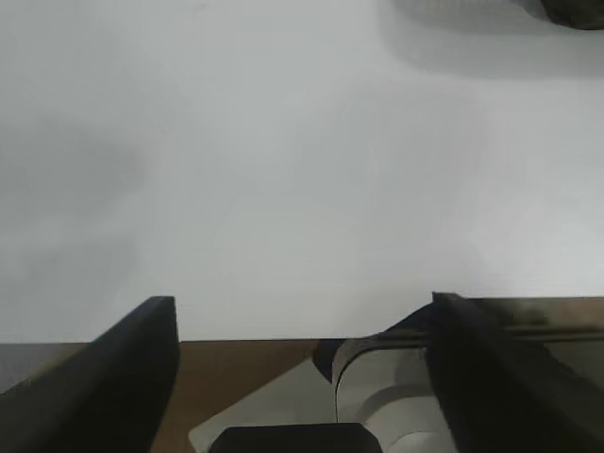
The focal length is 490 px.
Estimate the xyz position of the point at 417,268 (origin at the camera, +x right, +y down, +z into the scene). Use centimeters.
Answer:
(6.9, 3.4, 30.8)

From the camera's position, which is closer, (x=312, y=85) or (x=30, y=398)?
(x=30, y=398)

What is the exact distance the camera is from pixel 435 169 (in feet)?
1.019

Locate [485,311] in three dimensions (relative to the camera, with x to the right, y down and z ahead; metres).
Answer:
(0.112, 0.061, 0.309)

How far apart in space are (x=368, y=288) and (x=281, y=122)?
0.388 ft

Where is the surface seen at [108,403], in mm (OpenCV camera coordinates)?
(-32, 30, 79)

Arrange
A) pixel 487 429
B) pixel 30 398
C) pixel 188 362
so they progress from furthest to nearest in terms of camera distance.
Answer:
pixel 188 362 > pixel 487 429 > pixel 30 398

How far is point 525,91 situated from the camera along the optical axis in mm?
313

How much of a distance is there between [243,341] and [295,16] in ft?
0.676

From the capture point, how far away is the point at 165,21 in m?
0.306

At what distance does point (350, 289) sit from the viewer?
1.006 feet

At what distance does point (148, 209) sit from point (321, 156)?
0.113 meters

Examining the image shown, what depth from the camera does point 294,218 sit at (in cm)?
30.7

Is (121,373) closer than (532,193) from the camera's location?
Yes

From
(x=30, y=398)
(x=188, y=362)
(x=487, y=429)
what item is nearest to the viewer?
(x=30, y=398)

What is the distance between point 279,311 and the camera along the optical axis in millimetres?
304

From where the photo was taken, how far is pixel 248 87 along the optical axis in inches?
12.08

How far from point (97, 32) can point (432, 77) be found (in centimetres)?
21.1

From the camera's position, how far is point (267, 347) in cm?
30.3

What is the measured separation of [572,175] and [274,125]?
0.192 m

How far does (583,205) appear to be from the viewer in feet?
1.027

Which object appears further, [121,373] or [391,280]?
[391,280]

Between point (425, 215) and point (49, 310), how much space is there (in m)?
0.239
